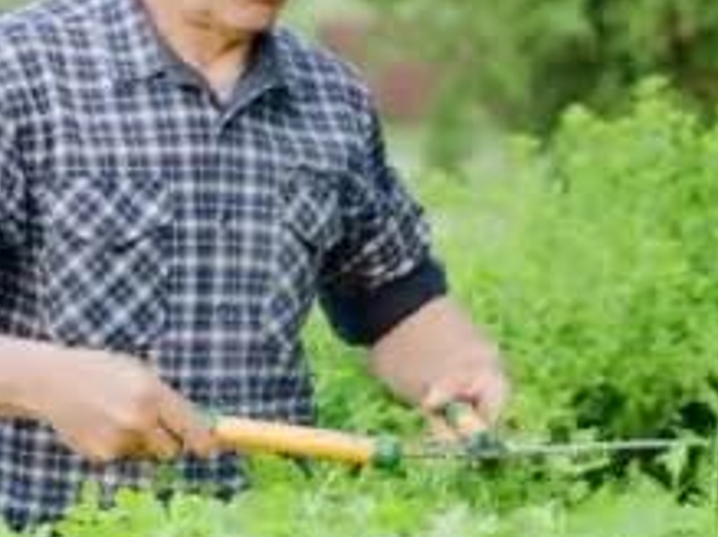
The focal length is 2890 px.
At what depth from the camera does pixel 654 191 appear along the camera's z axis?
715cm

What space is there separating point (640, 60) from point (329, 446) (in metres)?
10.4

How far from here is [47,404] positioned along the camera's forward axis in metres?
3.66

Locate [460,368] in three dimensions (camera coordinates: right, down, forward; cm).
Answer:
(15, 15, 441)

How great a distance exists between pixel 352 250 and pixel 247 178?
34 centimetres

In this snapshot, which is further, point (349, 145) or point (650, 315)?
point (650, 315)

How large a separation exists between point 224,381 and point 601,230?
2.82 m

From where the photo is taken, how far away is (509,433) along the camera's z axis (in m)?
4.15

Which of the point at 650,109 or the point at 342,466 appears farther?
the point at 650,109

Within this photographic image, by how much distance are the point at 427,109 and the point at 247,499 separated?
37.5ft

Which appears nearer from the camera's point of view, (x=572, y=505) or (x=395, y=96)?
(x=572, y=505)

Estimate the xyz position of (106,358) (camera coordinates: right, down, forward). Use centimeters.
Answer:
(-32, 11, 365)

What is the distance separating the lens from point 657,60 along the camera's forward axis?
1401 centimetres

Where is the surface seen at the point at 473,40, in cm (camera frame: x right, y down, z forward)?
(57, -113, 1430)

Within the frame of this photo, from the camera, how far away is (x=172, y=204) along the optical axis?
13.5 ft

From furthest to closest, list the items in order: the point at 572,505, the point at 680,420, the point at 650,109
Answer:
the point at 650,109 → the point at 680,420 → the point at 572,505

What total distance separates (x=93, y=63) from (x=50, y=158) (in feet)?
0.52

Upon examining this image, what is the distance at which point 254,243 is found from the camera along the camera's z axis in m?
4.18

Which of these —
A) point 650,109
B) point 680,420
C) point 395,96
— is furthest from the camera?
point 395,96

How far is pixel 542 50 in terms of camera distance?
14.0m

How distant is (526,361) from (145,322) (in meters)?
1.79

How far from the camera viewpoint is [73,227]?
4.06 m

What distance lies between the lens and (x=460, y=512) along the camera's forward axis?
3.20 meters
